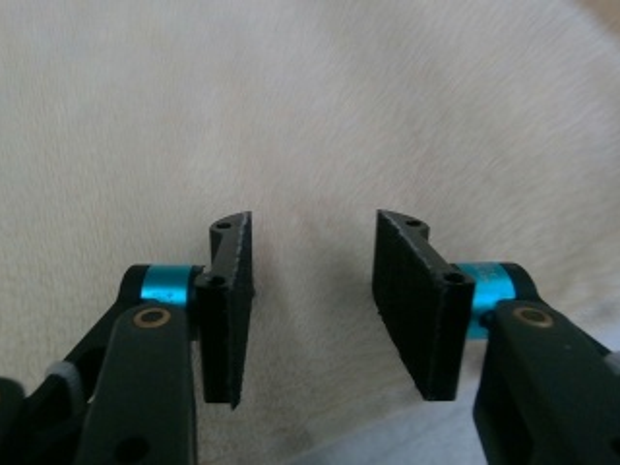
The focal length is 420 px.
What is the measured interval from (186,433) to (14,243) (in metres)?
0.133

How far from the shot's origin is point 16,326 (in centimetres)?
13.0

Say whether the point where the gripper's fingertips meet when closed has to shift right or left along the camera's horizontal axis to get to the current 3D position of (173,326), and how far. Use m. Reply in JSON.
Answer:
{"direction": "left", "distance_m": 0.020}

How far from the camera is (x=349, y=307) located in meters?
0.143

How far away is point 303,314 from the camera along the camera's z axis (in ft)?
0.461

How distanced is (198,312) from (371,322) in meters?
0.079

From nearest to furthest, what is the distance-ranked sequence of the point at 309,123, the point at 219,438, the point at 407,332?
the point at 407,332
the point at 219,438
the point at 309,123

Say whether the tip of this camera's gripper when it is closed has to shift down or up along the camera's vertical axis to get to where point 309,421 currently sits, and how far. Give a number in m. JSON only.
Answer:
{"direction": "down", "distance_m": 0.051}

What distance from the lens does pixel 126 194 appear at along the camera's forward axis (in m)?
0.154

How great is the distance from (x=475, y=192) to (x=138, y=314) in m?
0.134

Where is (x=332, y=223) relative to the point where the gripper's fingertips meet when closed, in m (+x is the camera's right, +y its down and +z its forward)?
(0.010, -0.010, 0.043)

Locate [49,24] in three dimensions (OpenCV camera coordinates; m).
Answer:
(-0.122, -0.098, 0.186)

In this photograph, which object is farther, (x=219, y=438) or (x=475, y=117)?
(x=475, y=117)

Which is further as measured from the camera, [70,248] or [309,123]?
[309,123]

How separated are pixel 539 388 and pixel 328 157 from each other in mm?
123

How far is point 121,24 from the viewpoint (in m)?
0.189

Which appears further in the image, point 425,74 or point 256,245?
point 425,74

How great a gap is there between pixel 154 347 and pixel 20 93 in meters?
0.167

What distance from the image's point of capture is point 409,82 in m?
0.184

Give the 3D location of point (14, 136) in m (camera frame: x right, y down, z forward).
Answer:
(-0.120, -0.039, 0.160)

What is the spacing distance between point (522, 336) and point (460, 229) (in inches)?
3.68

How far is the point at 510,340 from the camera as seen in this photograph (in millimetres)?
67

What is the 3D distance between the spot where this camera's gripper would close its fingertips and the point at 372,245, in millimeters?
48

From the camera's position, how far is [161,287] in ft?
0.265

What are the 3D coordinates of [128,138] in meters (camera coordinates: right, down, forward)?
(-0.074, -0.038, 0.165)

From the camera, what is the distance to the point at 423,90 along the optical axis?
0.599ft

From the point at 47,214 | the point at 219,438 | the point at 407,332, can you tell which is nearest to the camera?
the point at 407,332
